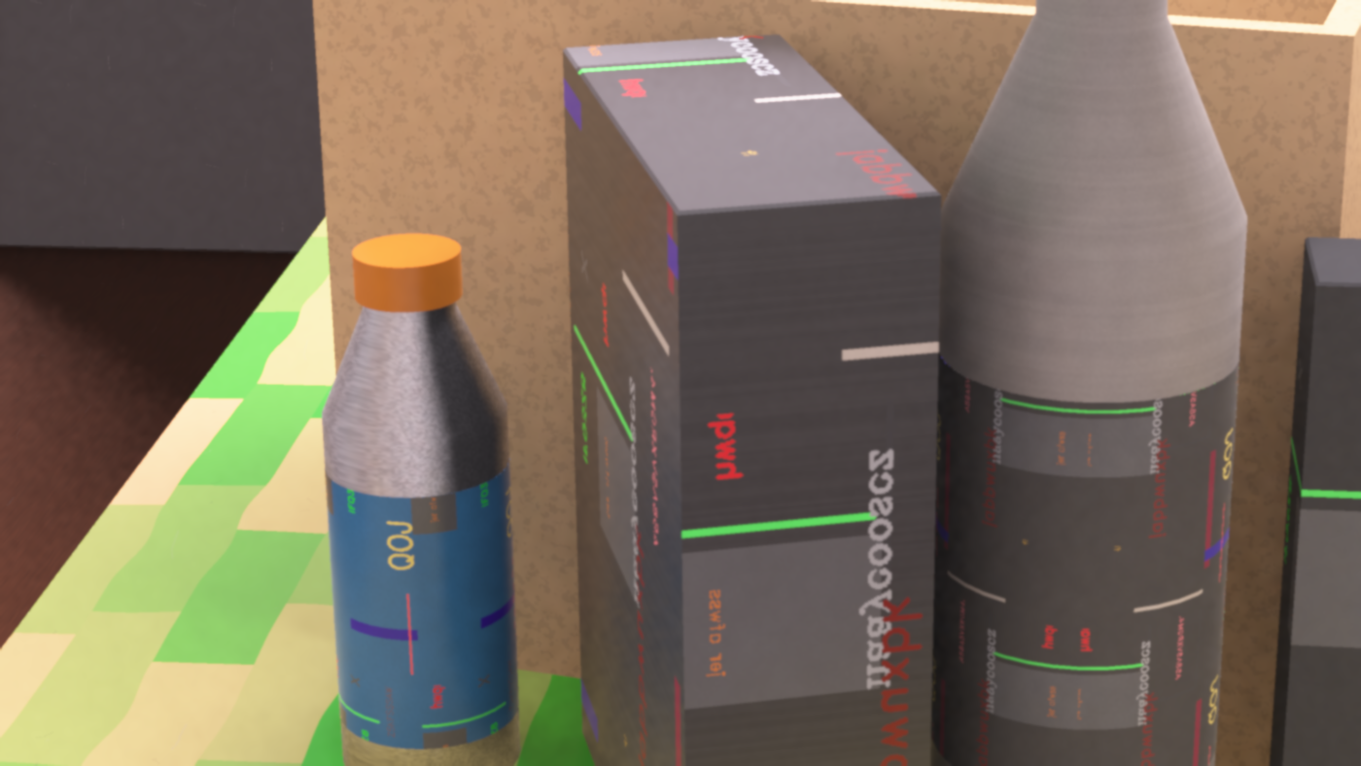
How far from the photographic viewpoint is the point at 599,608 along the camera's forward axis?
2.618ft

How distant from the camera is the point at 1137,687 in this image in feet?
2.357

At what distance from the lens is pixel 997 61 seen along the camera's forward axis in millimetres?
774

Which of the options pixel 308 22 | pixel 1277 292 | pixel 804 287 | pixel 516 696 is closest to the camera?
pixel 804 287

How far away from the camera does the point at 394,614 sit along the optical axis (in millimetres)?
799

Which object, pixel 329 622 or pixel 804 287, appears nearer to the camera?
pixel 804 287

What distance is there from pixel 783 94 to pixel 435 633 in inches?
7.39

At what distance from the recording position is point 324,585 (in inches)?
37.54

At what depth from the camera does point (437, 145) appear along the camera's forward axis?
839 mm

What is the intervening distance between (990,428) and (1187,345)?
0.172 feet

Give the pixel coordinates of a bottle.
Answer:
[420,522]

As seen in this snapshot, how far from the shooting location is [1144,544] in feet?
2.311

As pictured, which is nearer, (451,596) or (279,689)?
(451,596)

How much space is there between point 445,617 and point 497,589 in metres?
0.018

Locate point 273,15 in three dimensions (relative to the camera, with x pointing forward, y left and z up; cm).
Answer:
(328.6, 47.0, 42.5)

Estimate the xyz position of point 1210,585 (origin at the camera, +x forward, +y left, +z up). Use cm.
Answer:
(72.3, -13.5, -5.2)

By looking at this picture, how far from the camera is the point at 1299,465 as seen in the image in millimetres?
742

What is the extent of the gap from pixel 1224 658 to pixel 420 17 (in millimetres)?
296
